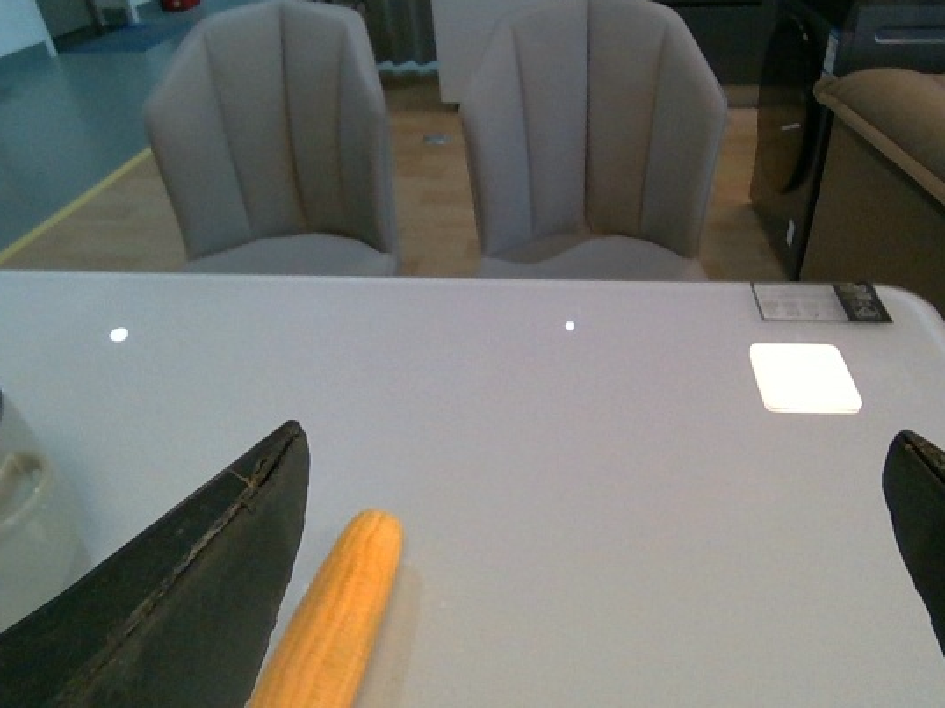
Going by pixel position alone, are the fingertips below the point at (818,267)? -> Yes.
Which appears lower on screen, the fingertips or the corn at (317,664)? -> In the picture, the corn at (317,664) appears lower than the fingertips.
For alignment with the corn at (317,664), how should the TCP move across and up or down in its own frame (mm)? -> Shift 125 millimetres to the left and 282 millimetres down.
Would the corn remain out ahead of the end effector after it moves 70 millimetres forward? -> yes
